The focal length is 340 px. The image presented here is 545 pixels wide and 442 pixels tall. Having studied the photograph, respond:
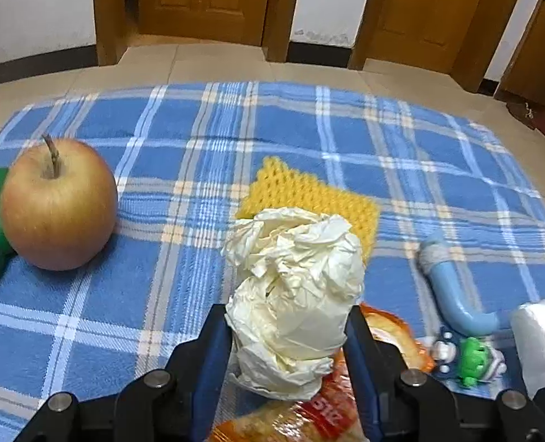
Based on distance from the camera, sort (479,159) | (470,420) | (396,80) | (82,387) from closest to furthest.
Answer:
(470,420) → (82,387) → (479,159) → (396,80)

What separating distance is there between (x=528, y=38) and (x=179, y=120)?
2429 mm

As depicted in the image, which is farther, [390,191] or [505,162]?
[505,162]

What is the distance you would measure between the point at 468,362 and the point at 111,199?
0.202 metres

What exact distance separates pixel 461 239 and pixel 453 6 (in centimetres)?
219.0

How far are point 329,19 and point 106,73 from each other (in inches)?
44.91

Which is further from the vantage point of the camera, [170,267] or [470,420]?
[170,267]

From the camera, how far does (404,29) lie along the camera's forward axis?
1.744m

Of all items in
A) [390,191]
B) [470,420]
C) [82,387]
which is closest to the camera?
[470,420]

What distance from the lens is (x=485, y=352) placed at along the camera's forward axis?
0.145 meters

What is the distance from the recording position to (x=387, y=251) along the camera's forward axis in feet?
0.670

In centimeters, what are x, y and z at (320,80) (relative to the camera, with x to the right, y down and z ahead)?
(22.7, -69.0, 156.3)

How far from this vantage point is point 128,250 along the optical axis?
0.182 metres

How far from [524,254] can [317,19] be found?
163.9 centimetres

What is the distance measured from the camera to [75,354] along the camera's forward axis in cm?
13.8

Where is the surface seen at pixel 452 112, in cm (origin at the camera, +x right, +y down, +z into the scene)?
(97.0, -59.5, 160.2)

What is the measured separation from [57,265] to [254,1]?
6.061ft

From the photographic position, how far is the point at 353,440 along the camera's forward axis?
0.115 meters

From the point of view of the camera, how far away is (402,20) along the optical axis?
169.8 cm

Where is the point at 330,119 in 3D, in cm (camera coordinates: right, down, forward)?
(5.0, -9.0, 28.9)

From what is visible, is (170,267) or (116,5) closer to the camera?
(170,267)

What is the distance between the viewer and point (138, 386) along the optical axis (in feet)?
0.232

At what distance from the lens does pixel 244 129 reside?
0.265 meters
